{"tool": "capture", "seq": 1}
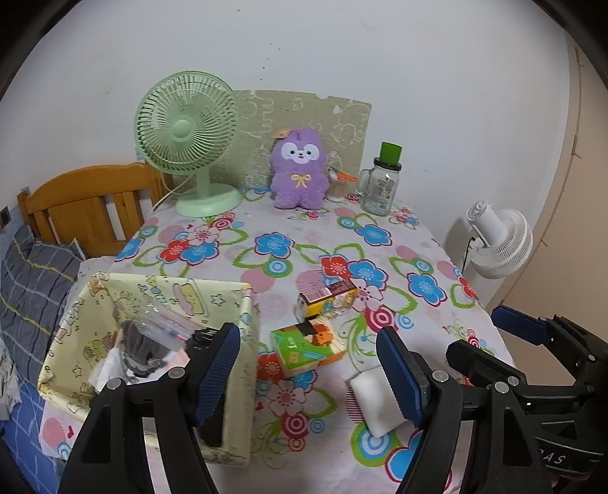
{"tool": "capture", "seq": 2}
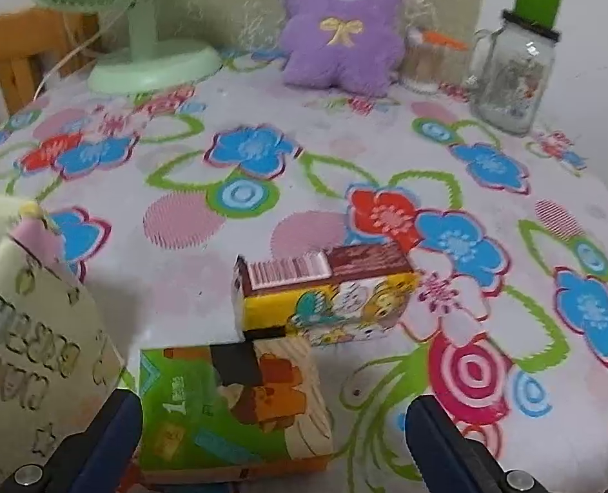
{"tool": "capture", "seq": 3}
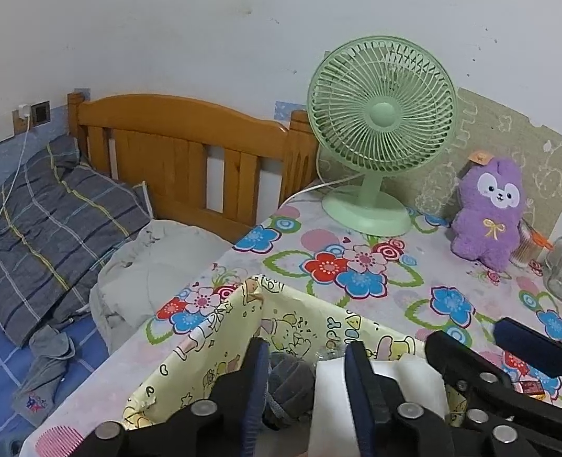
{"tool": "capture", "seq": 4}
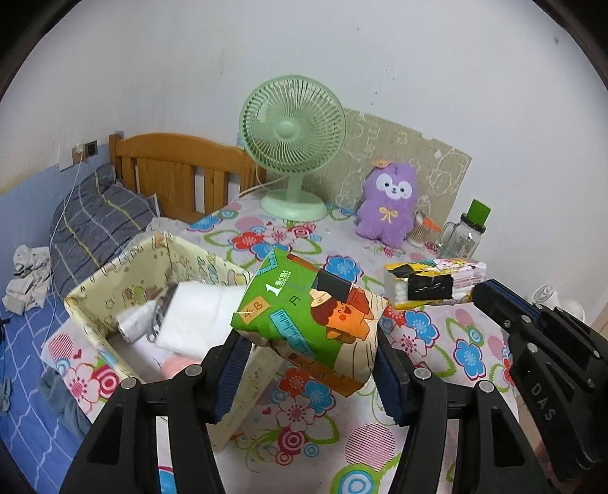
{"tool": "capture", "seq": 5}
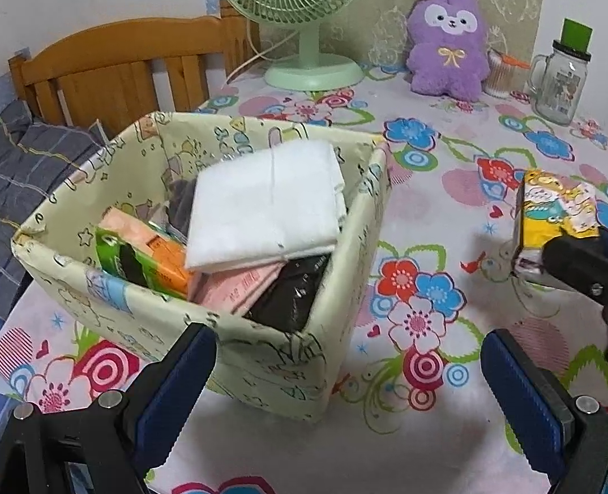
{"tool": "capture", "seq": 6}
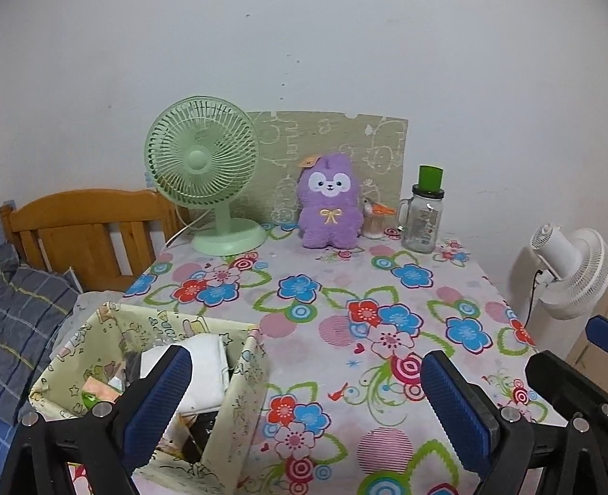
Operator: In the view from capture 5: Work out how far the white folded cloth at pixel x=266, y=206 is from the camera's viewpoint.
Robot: 18.2 centimeters
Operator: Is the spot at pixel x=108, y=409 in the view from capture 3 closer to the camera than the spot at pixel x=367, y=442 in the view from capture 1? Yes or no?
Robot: no
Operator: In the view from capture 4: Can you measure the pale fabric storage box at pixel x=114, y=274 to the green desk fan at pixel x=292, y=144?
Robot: 36.8 centimeters
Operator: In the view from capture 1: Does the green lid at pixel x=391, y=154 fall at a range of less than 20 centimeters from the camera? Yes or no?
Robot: no
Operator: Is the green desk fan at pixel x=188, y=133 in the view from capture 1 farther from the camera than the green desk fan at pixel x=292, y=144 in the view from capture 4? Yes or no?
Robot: no
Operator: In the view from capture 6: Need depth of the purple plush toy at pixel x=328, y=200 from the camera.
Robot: 61.0 centimeters
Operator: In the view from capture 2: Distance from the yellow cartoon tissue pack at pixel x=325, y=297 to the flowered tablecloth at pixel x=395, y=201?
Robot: 15.1 centimeters
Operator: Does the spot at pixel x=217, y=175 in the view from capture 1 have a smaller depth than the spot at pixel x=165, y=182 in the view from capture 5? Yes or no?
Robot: no
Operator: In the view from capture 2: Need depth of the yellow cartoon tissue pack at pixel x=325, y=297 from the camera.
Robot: 15.2 centimeters
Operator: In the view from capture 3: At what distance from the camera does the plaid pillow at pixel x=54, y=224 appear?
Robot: 71.4 centimeters
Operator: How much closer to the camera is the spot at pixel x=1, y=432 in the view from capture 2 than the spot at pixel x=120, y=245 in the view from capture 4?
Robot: 55.7 centimeters
